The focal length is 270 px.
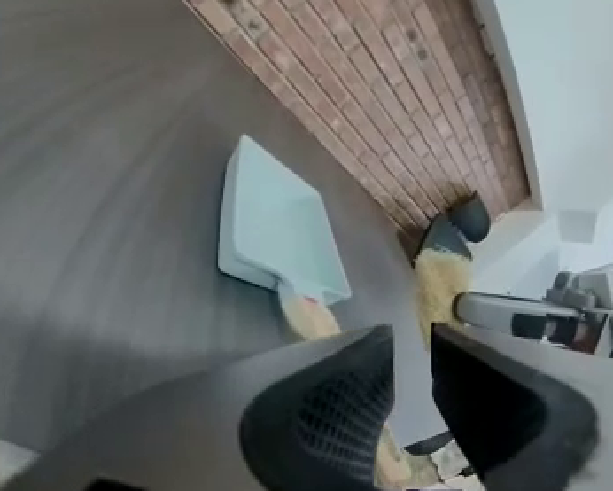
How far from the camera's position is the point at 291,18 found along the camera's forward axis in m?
0.57

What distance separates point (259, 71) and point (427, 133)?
603 mm

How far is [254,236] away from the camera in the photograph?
31.1cm

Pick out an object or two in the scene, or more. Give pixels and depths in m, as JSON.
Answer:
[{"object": "pan", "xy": [277, 236], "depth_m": 0.348}]

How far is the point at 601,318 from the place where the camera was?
124 millimetres

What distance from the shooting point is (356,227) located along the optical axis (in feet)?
2.09

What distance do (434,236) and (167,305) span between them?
98.5 centimetres

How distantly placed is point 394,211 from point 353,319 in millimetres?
811

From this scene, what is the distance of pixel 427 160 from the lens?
0.92m

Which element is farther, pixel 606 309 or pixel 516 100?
pixel 516 100

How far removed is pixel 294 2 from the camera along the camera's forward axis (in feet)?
1.78

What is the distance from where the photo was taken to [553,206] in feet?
3.31

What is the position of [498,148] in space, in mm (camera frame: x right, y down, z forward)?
(812, -415, 897)

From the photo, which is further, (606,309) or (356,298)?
(356,298)

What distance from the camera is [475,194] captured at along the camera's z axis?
40.74 inches

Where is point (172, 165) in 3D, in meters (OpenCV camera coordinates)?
(-0.137, -0.074, 0.268)

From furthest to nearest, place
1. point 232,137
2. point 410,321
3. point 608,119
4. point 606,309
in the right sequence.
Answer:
point 608,119 → point 410,321 → point 232,137 → point 606,309

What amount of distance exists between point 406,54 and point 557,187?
1041 mm
